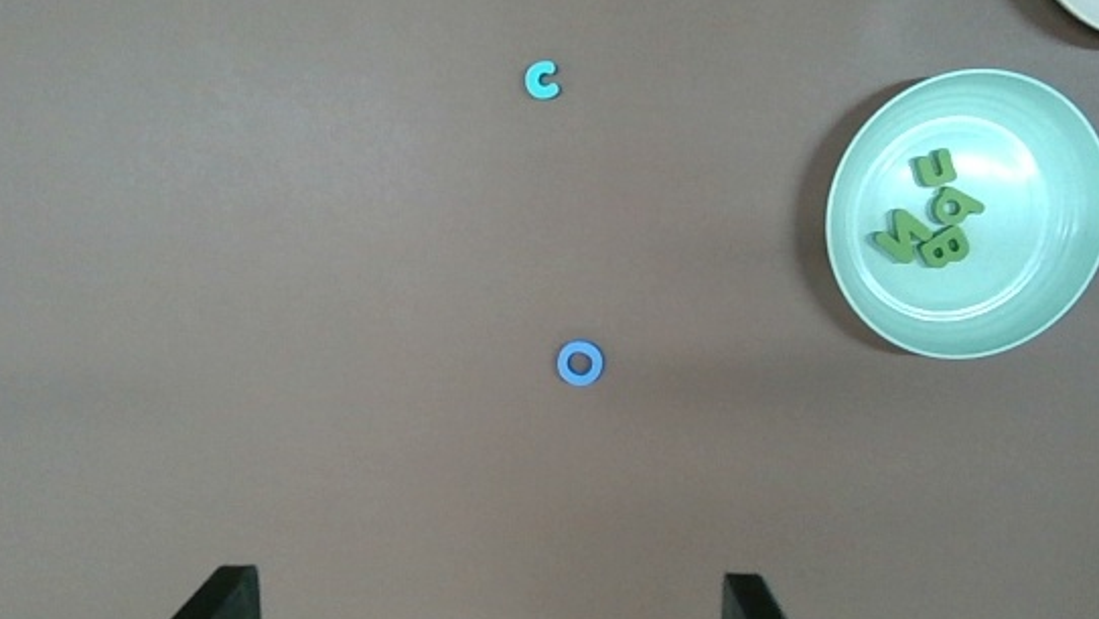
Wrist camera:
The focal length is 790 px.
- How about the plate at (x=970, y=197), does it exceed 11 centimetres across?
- yes
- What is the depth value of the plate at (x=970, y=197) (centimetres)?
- about 55.3 centimetres
